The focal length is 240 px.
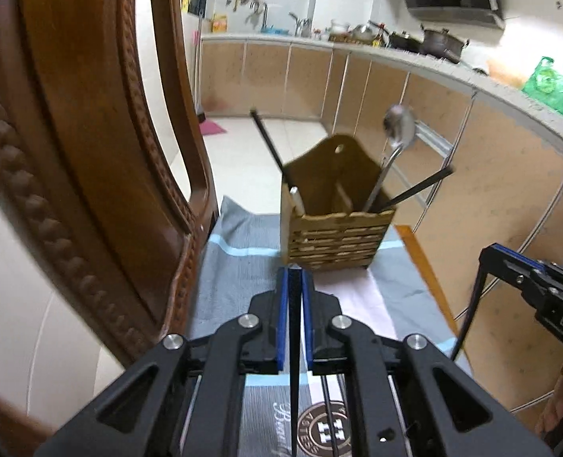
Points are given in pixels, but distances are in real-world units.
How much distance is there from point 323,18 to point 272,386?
8.075ft

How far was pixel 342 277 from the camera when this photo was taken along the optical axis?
370 mm

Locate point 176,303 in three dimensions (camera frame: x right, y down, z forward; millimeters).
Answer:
(-107, 78, 226)

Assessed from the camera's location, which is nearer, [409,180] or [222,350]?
[222,350]

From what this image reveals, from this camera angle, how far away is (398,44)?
1.101 meters

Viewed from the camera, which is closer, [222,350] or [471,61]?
[222,350]

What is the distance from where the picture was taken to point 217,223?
398 millimetres

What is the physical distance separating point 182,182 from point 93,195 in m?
1.211

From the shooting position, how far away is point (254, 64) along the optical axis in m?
1.715

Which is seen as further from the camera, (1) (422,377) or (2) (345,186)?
(2) (345,186)

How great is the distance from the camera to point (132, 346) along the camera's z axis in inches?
5.57

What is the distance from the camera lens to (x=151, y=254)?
197 mm

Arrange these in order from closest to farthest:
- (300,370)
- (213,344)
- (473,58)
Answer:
(213,344) < (300,370) < (473,58)

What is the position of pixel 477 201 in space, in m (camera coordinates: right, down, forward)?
(0.588, -0.071, 0.559)

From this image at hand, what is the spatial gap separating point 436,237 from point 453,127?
404 mm

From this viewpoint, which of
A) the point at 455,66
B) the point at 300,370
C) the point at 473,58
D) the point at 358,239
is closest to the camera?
the point at 300,370

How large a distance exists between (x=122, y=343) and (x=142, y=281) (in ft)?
0.191

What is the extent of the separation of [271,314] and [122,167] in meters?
0.161

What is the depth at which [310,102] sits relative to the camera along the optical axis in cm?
199.5

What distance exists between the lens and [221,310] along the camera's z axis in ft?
1.050

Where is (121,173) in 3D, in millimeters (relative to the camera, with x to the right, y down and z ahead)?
(-125, -40, 157)

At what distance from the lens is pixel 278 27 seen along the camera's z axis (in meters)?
1.771

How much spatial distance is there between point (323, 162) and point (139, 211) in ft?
0.738
